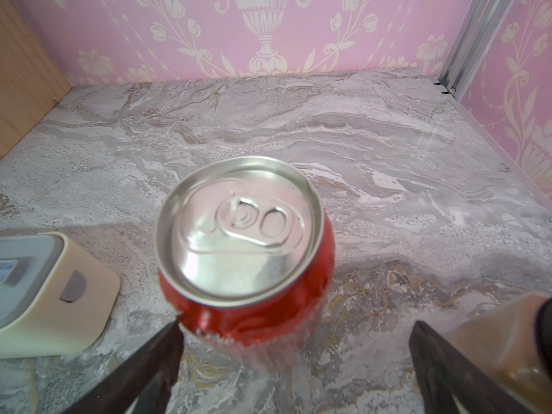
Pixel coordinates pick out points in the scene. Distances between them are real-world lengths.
Question: Any idea how far point (x=274, y=24) is from point (x=466, y=159)?
Answer: 12.5 inches

Question: how far away is point (x=318, y=390) from the camera in this shot
Answer: 5.5 inches

Question: Tell me the distance between the camera and point (x=441, y=75).
Answer: 15.2 inches

Question: is point (x=241, y=94) nearer to camera compared to point (x=466, y=159)
Answer: No

Question: What is the distance between the camera and point (x=274, y=24)?
Answer: 13.7 inches

Question: Which is the far one, point (x=363, y=50) or point (x=367, y=112)?
Answer: Point (x=363, y=50)

Question: How long would a straight line from point (x=363, y=50) to point (x=441, y=75) be?
Answer: 5.9 inches

